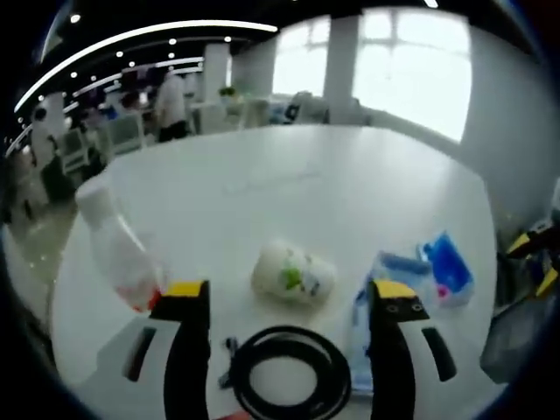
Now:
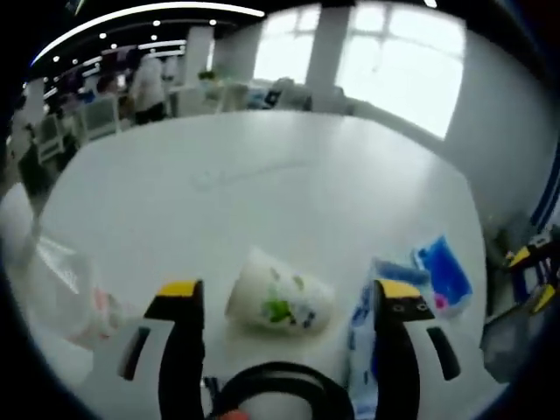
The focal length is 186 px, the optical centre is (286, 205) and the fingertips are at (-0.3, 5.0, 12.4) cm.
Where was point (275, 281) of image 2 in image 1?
[289, 256]
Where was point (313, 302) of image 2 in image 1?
[319, 273]
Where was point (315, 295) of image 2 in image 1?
[321, 268]
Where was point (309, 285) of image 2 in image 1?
[316, 262]
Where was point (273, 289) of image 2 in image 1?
[287, 261]
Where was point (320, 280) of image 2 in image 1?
[327, 261]
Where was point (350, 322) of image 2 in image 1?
[354, 301]
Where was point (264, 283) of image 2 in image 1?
[281, 258]
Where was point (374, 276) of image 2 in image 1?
[377, 267]
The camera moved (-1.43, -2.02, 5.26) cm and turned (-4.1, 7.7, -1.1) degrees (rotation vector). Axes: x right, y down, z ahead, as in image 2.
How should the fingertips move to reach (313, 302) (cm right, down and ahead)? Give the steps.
Same point in image 1: (319, 273)
Lens distortion: too large to triangulate
Depth ≈ 13.3 cm
Right of the camera ≈ 2.1 cm
Down from the camera ≈ 7.7 cm
Offset = (right, down, depth) - fingertips = (2.1, 7.7, 13.3) - (-0.3, 5.0, 12.4) = (2.4, 2.7, 0.9) cm
Between the fingers? no
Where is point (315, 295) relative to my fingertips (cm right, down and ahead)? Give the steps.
Same point in image 1: (321, 268)
Lens distortion: too large to triangulate
Depth ≈ 13.8 cm
Right of the camera ≈ 2.3 cm
Down from the camera ≈ 7.3 cm
Offset = (right, down, depth) - fingertips = (2.3, 7.3, 13.8) - (-0.3, 5.0, 12.4) = (2.6, 2.3, 1.4) cm
Between the fingers? no
